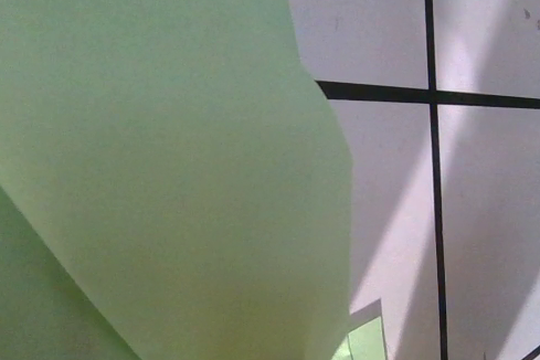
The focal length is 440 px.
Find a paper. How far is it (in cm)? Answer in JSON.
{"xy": [139, 104], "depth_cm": 6.6}
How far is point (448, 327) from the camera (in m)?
0.135
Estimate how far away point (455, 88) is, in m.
0.130
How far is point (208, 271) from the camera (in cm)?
7.6
